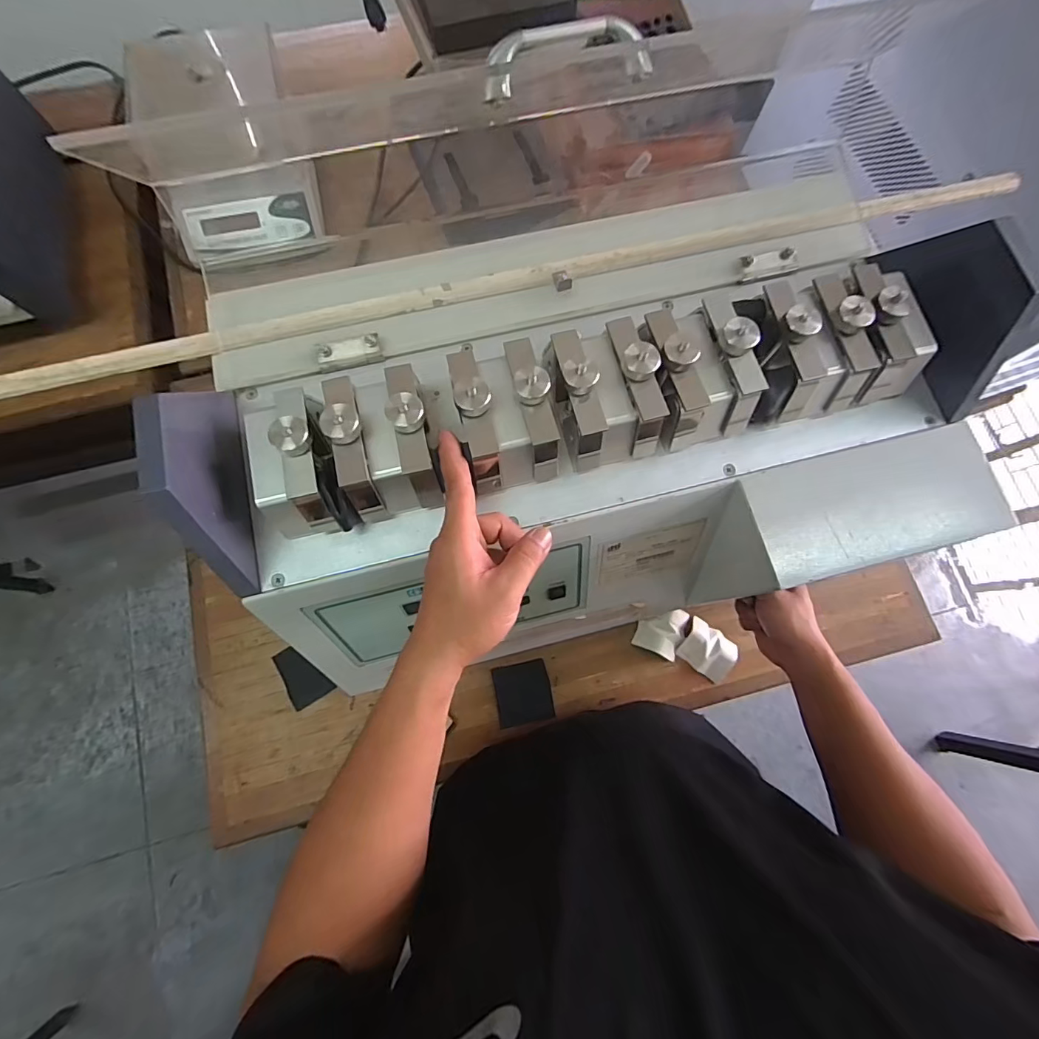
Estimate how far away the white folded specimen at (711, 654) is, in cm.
58.0
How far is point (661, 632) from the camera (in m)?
0.578
